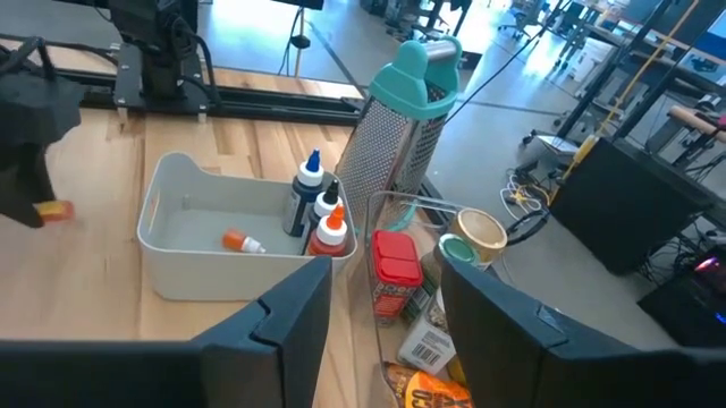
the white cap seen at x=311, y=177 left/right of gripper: Left.
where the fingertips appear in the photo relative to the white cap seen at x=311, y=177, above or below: Below.
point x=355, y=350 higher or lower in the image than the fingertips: Lower.
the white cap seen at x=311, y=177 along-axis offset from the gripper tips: 292 mm.
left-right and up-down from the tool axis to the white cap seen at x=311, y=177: 64 mm to the left / 56 mm down.
